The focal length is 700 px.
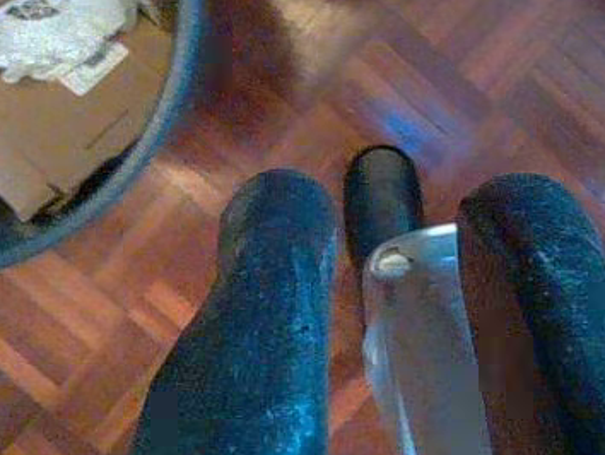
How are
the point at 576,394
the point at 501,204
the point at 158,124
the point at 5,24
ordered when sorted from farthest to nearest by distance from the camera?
the point at 5,24, the point at 158,124, the point at 501,204, the point at 576,394

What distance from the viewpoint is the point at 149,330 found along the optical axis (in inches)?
25.70

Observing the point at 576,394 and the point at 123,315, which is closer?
the point at 576,394

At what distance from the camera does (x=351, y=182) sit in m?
0.597

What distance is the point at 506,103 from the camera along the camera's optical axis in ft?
1.947

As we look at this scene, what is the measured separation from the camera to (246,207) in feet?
0.297

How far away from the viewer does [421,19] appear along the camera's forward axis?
0.586 m

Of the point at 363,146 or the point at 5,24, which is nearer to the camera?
the point at 5,24

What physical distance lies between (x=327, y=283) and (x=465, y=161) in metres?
0.548

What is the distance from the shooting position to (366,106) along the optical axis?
23.73 inches

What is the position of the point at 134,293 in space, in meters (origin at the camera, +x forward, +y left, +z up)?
(0.647, 0.154, -0.060)

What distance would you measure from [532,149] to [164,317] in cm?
36.8

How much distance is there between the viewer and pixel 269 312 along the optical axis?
6.8cm

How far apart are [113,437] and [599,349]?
670 millimetres

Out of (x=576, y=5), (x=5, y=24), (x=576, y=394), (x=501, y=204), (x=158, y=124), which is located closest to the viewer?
(x=576, y=394)

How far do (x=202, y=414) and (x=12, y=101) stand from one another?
478mm

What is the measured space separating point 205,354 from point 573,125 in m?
0.594

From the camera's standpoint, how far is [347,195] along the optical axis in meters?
0.600

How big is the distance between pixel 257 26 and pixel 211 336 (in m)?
0.560

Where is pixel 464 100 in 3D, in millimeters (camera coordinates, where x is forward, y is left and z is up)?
(595, -143, 113)

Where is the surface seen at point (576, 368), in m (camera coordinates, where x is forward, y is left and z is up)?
(0.062, -0.025, -0.013)

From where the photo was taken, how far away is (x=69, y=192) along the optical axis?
484 mm

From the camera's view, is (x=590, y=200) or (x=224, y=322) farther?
(x=590, y=200)
